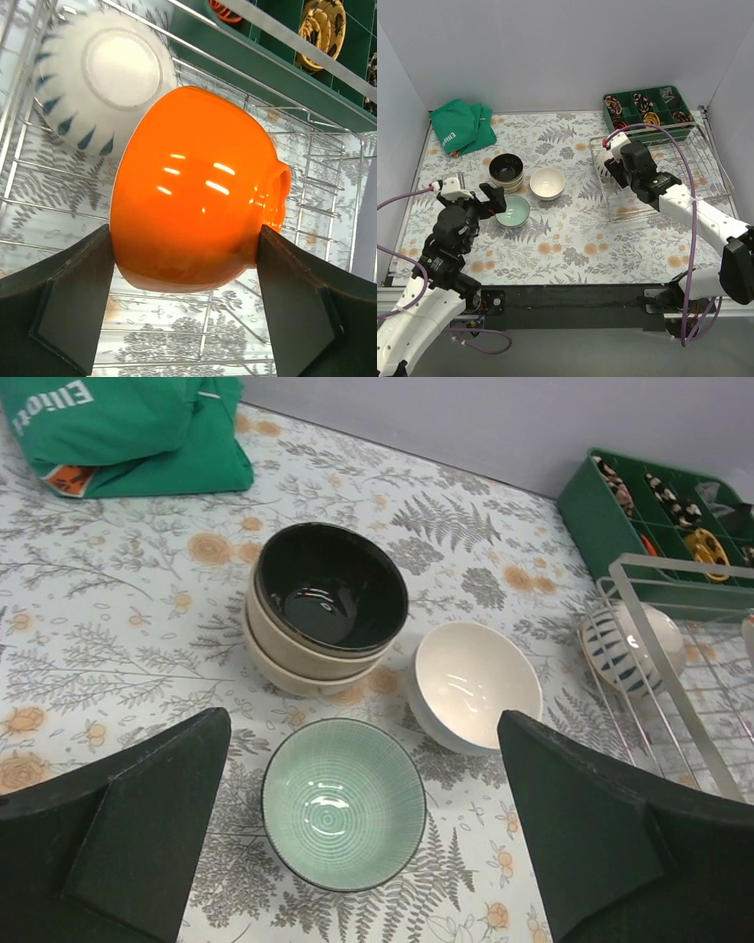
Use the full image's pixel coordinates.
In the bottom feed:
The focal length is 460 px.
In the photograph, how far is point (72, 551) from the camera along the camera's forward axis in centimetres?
38.7

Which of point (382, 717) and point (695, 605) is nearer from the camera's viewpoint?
point (382, 717)

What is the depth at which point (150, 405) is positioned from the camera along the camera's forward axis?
1.270 ft

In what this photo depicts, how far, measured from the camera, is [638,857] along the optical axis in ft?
0.243

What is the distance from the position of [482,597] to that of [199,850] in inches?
17.96

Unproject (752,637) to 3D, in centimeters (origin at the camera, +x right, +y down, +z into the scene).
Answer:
(52.0, -3.7, 61.7)

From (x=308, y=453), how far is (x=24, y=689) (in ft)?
1.294

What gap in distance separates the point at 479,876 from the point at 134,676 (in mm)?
310

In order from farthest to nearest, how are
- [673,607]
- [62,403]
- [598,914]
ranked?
[673,607], [62,403], [598,914]

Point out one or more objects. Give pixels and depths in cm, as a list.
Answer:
- dark-glazed bowl (331, 599): 37.0 cm
- white bowl (477, 683): 42.4 cm

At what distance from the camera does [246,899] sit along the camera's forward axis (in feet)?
0.998

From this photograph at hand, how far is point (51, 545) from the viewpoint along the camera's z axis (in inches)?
15.06

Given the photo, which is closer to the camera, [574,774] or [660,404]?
[574,774]

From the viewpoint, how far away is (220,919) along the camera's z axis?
294 millimetres

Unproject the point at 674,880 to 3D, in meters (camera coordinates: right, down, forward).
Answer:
(0.044, 0.031, 0.065)

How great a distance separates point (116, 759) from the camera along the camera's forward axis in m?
0.099

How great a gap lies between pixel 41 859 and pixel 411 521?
0.536 metres

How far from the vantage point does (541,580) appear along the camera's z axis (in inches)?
22.80
